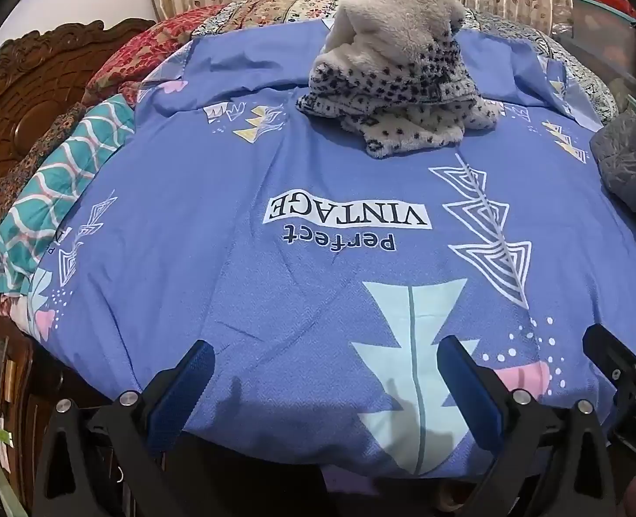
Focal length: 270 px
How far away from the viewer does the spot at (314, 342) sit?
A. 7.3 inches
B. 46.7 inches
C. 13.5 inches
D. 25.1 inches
A
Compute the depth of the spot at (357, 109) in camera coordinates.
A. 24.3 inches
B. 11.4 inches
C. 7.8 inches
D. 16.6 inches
B
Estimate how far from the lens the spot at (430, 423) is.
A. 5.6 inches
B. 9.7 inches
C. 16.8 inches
A
